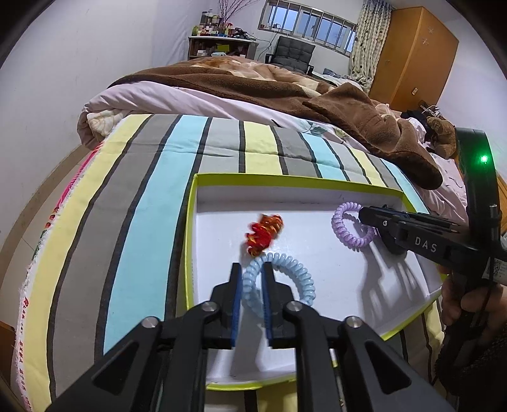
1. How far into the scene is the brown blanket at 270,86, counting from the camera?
It's 55.2 centimetres away.
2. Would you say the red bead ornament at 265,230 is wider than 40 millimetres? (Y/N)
N
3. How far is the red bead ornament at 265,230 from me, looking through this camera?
Maybe 15.0 centimetres.
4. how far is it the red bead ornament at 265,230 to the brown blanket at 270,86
Roughly 61.1 centimetres.
